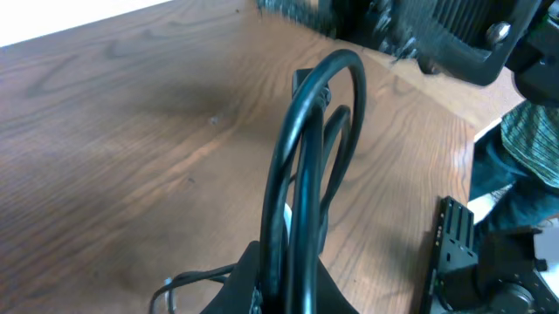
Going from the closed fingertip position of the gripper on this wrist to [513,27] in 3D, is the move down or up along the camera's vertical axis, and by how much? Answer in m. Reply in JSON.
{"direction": "up", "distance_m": 0.088}

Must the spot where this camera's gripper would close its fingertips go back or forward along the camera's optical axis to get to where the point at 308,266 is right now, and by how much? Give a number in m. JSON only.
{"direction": "back", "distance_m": 0.031}

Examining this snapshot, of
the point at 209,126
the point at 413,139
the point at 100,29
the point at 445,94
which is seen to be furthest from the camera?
the point at 445,94

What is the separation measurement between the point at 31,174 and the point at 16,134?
0.067m

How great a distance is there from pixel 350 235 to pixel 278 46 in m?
0.478

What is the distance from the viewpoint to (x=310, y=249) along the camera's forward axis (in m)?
0.066

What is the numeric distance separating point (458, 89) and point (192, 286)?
80.1 centimetres

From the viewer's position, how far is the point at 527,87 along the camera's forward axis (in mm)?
181

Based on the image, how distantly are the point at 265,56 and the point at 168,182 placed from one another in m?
0.388

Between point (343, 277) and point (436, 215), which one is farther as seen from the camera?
point (436, 215)

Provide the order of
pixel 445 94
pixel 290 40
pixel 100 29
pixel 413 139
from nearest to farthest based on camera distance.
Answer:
pixel 100 29 < pixel 413 139 < pixel 290 40 < pixel 445 94

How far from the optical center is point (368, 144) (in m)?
0.591

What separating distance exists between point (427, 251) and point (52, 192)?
555mm

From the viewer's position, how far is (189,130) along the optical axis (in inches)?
18.02

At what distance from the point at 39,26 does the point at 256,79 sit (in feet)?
1.213

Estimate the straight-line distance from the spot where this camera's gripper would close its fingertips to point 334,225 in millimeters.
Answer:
368

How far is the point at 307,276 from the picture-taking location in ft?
0.208

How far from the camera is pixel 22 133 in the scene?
1.199 ft

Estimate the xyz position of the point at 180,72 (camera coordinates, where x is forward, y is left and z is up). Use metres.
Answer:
(0.526, 0.188, 0.157)

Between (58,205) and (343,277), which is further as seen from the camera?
(343,277)

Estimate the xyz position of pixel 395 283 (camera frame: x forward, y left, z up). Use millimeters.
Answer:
(423, -171, -189)

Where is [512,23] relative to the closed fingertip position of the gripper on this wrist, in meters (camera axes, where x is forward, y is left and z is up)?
(0.021, -0.096, 0.089)

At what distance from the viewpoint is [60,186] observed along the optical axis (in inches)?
13.57

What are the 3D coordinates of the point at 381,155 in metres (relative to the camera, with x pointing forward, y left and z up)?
(0.585, -0.205, 0.003)

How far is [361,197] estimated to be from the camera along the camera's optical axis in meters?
0.500

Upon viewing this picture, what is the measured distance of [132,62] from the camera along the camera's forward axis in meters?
0.501

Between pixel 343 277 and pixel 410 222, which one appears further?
pixel 410 222
